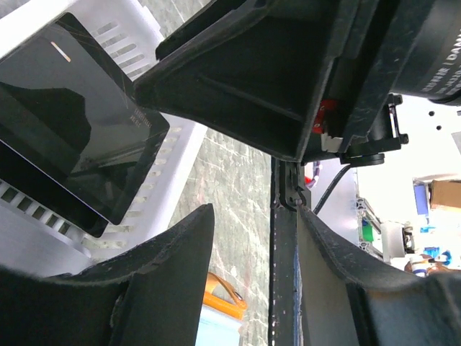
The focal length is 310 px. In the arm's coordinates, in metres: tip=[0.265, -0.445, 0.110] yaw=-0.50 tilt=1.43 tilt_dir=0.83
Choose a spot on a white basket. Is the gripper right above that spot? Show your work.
White basket: at (120, 23)
Where the gripper would land: (134, 229)
Error right in the picture ≈ -0.052 m
Error up in the picture ≈ 0.108 m
Picture right, in the arm's axes = (cos(yaw), sin(yaw)) = (cos(-0.50), sin(-0.50)) = (0.878, -0.479)
Picture up, in the arm's axes = (-sin(yaw), cos(yaw)) = (0.479, 0.878)
Move = error right × picture right + error up × picture up = -0.052 × (0.878, -0.479) + 0.108 × (0.479, 0.878) = (0.006, 0.120) m
New position = tip + move = (0.265, -0.445) + (0.006, 0.120) = (0.271, -0.325) m
Length of the move = √(0.006² + 0.120²) = 0.120 m
Lined up (within 0.02 m)? 0.120 ≥ 0.02, so no
